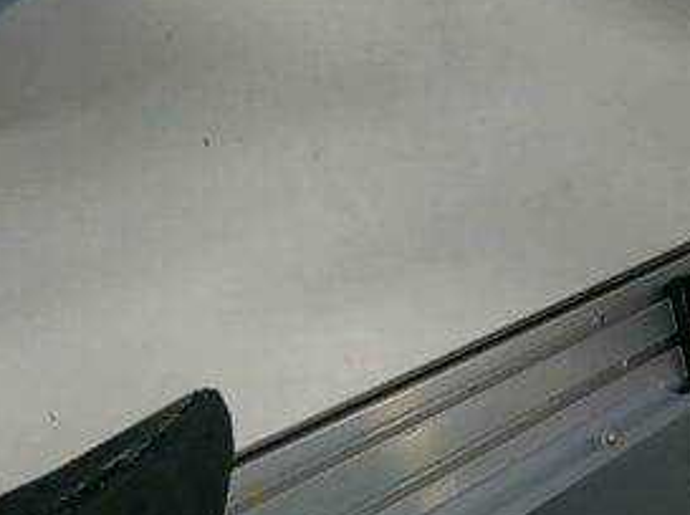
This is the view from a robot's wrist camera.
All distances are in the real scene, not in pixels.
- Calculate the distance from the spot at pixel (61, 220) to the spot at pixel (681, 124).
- 37.2 centimeters
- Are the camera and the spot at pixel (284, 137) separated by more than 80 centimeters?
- no
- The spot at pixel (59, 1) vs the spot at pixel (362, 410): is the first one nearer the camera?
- yes
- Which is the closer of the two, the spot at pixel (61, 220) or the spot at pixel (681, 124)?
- the spot at pixel (61, 220)
